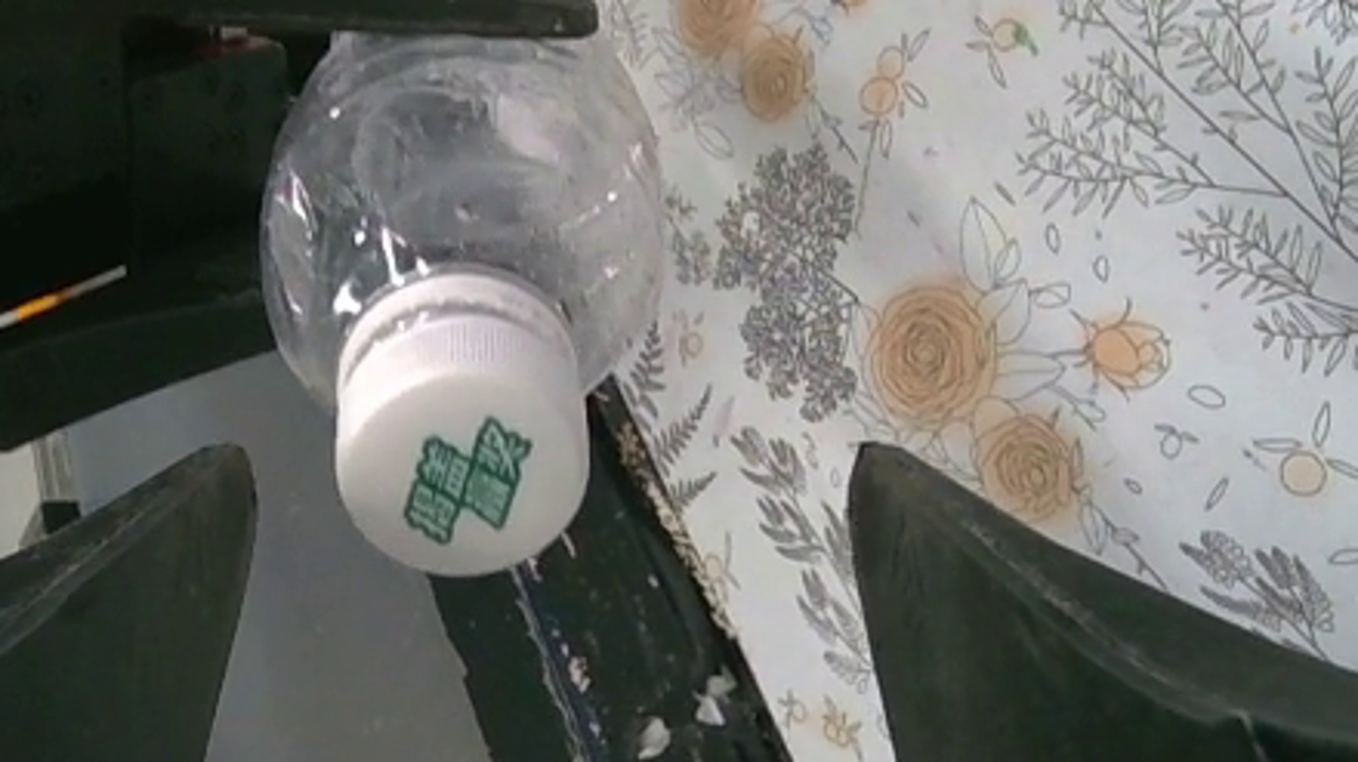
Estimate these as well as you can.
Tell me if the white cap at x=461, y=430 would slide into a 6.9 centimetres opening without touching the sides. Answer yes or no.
Yes.
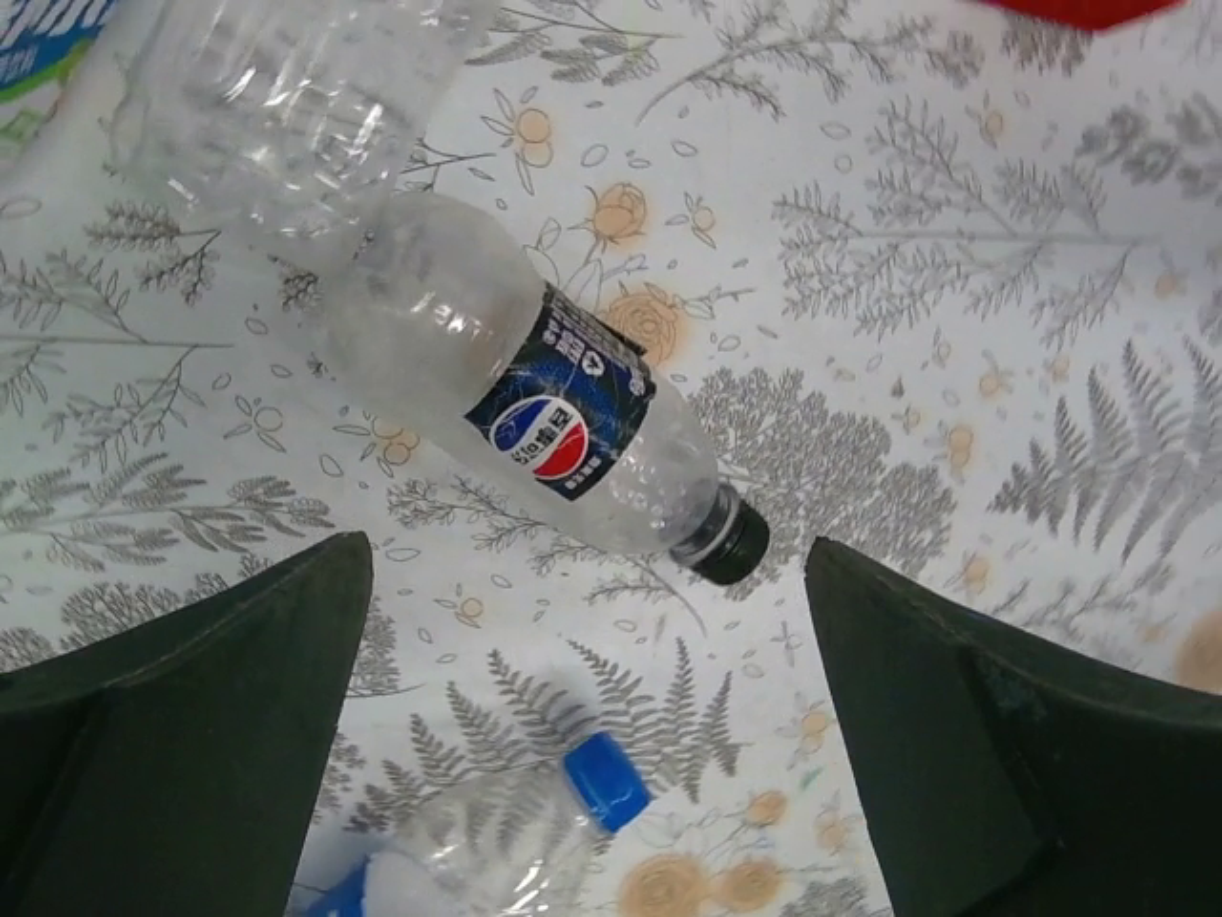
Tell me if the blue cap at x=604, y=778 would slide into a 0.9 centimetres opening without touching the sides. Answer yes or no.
No.
